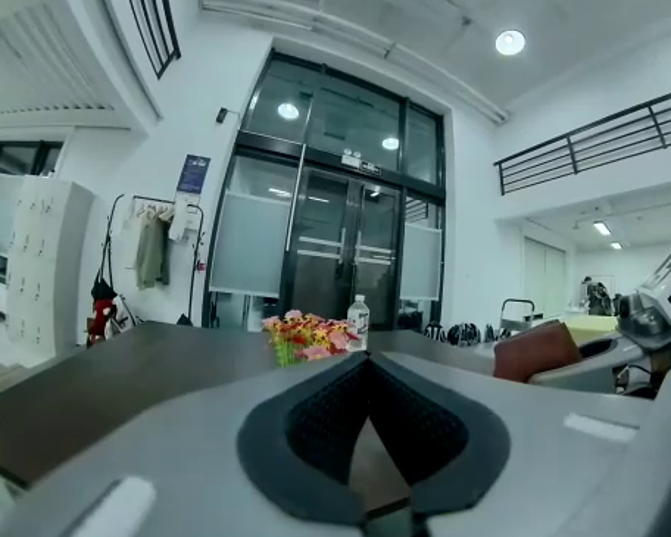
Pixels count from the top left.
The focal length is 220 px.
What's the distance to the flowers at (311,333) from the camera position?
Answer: ~0.4 meters.
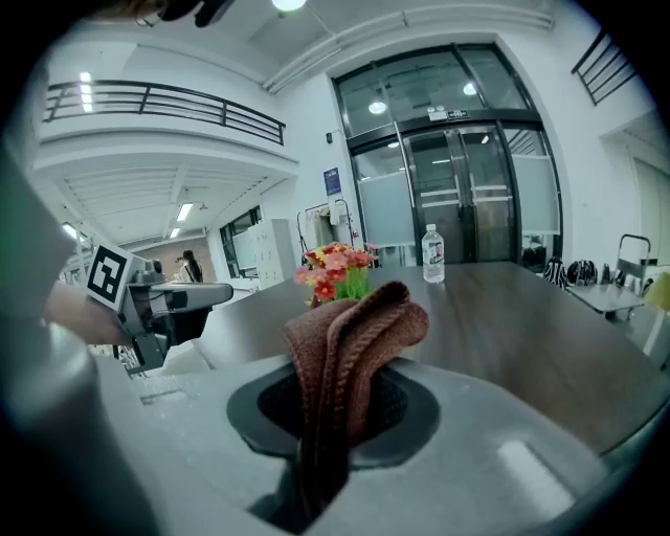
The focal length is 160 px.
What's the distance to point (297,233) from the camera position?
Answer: ~3.2 meters.
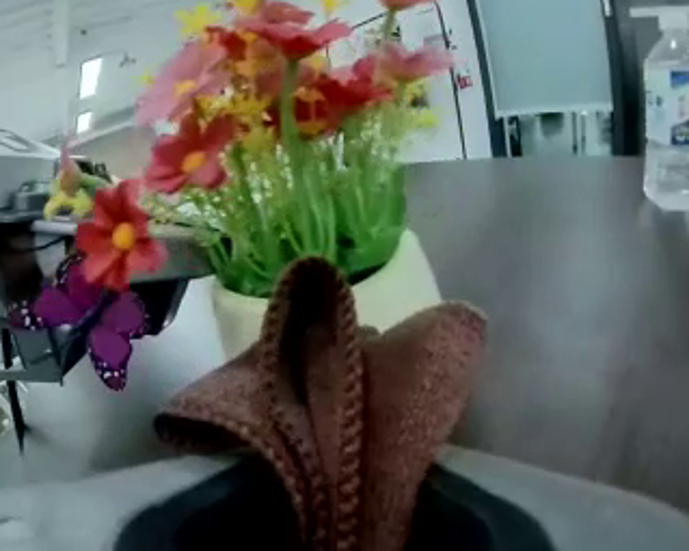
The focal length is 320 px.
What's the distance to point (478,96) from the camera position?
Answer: ~2.1 meters.
